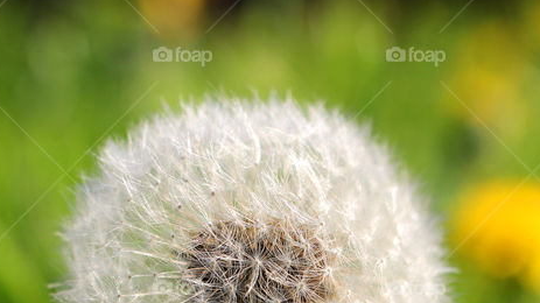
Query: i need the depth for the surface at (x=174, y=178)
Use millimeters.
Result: roughly 170 mm
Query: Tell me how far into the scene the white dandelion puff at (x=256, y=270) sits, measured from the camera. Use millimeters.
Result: roughly 169 mm
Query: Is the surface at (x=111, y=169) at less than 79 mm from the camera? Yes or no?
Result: no
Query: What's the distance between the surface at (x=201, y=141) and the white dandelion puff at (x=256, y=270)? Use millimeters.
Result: roughly 18 mm
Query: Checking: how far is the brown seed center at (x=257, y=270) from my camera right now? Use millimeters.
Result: roughly 169 mm
